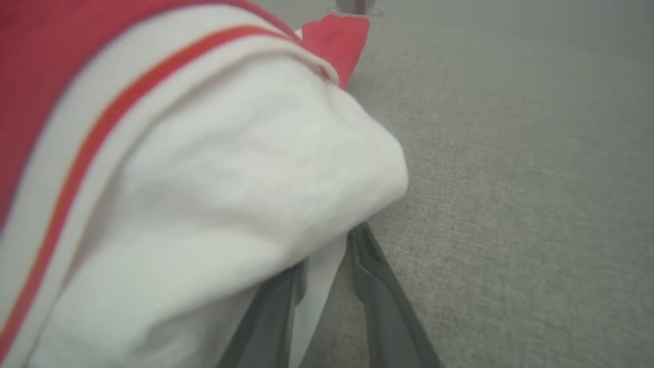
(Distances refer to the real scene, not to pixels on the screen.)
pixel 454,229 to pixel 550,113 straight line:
9.6 centimeters
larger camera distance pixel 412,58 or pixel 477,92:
pixel 412,58
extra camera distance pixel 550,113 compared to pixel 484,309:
5.1 centimeters
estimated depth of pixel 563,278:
8.2 centimeters
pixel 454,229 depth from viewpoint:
9.3 centimeters
